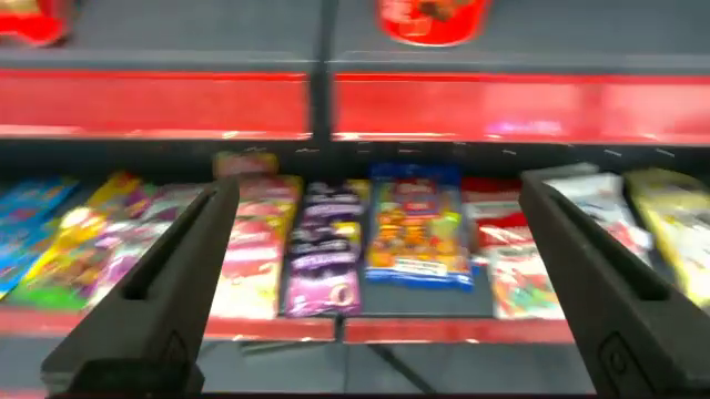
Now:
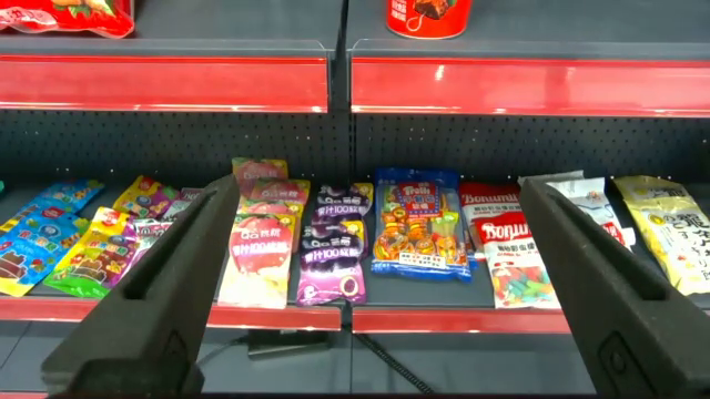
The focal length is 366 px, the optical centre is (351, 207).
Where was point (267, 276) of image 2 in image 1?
[255, 284]
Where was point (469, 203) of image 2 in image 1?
[472, 201]
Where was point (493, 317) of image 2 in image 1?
[495, 327]
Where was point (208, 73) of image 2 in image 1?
[157, 93]
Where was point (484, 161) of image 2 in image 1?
[487, 154]
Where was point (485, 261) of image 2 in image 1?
[486, 266]
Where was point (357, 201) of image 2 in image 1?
[351, 199]
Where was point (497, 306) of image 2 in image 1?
[500, 316]
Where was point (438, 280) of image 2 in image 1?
[438, 289]
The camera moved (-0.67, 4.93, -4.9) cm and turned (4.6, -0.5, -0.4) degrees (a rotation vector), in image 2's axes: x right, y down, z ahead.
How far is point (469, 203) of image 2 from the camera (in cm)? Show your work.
Match in image 1: (472, 201)
Lens distortion: small
Without the rotation = (472, 201) rotated by (-4.6, 0.5, 0.4) degrees = (476, 231)
Disparity in y = 231 - 203 = 28 px
Pixels from centre = 231 - 207 = 24 px
Depth = (focal length * move down - pixels from centre * move ahead) / disparity = (366 * 4.93 - 24 * (-4.9)) / 28 = (1804.38 - (-117.6)) / 28 = 1921.98 / 28 = 68.6 cm
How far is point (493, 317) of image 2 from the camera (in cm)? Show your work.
Match in image 1: (495, 327)
Lens distortion: small
Without the rotation = (495, 327) rotated by (-4.6, 0.5, 0.4) degrees = (502, 362)
Disparity in y = 362 - 317 = 45 px
Pixels from centre = 362 - 207 = 155 px
Depth = (focal length * move down - pixels from centre * move ahead) / disparity = (366 * 4.93 - 155 * (-4.9)) / 45 = (1804.38 - (-759.5)) / 45 = 2563.88 / 45 = 57.0 cm
